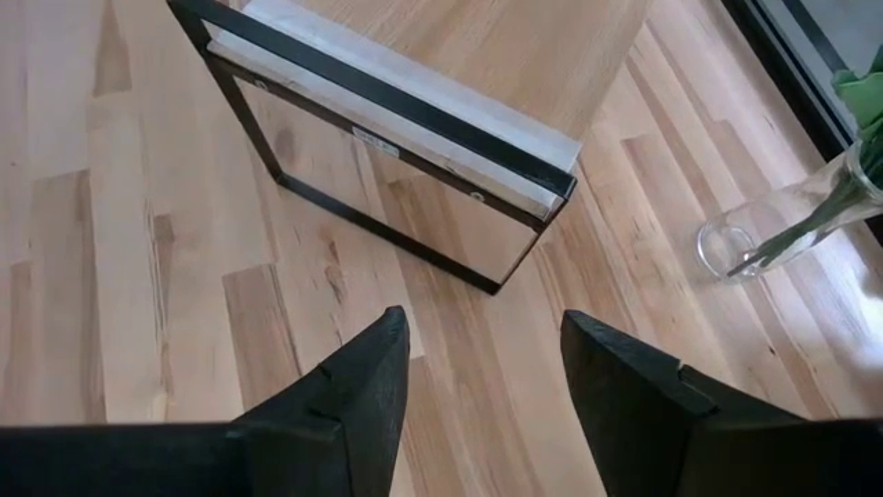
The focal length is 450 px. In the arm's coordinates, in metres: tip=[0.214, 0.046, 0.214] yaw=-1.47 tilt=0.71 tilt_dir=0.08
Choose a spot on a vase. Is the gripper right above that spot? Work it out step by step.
Vase: at (762, 234)
Where the gripper would land: (458, 382)
Gap right in the picture ≈ 0.241 m
Gap up in the picture ≈ 0.114 m
Picture right, in the arm's axes = (cos(yaw), sin(yaw)) = (cos(-1.47), sin(-1.47)) = (0.101, -0.995)
Picture up, in the arm's axes = (-sin(yaw), cos(yaw)) = (0.995, 0.101)
Move = gap right · picture right + gap up · picture up = 0.241 · (0.101, -0.995) + 0.114 · (0.995, 0.101) = (0.138, -0.228) m
Target = tip + move = (0.214, 0.046) + (0.138, -0.228) = (0.352, -0.182) m
Length of the move = √(0.138² + (-0.228)²) = 0.267 m
Lined up (within 0.02 m)? 0.267 ≥ 0.02, so no
